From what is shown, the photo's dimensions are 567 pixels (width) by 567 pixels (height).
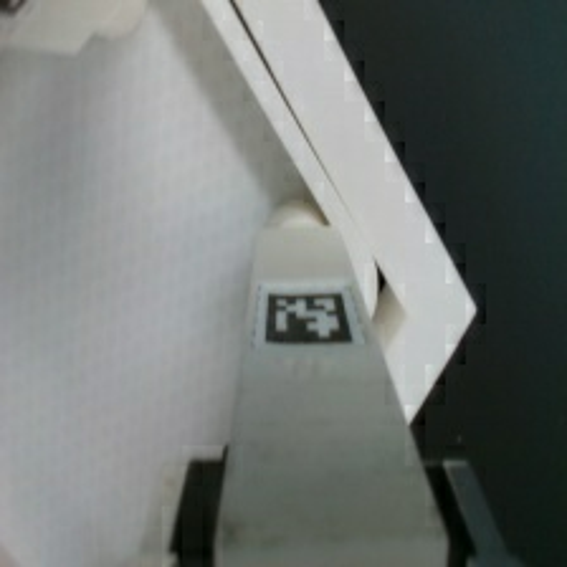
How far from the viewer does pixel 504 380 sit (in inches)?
7.50

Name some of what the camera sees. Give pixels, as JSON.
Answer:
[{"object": "white leg", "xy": [315, 380]}]

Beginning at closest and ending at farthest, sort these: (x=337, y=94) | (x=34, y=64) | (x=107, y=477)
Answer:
(x=337, y=94)
(x=34, y=64)
(x=107, y=477)

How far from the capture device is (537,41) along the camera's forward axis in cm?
16.9

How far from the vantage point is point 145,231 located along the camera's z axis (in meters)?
0.173

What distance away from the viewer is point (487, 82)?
17.1 centimetres

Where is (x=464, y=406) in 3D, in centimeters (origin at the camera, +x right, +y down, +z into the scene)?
(8.5, 3.4, 19.2)

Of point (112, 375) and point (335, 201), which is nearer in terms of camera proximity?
point (335, 201)

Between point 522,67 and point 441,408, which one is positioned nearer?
point 522,67

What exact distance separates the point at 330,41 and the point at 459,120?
68mm

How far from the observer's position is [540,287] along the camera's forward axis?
18.4 cm

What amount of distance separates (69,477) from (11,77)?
102mm

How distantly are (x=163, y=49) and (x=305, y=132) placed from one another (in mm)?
64

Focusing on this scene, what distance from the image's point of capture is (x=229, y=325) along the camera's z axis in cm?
17.9

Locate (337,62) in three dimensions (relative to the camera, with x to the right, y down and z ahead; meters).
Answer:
(0.018, -0.043, 0.141)

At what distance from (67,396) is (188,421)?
0.181 ft

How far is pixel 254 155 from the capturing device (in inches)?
6.69

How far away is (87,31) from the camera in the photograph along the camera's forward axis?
13.6cm
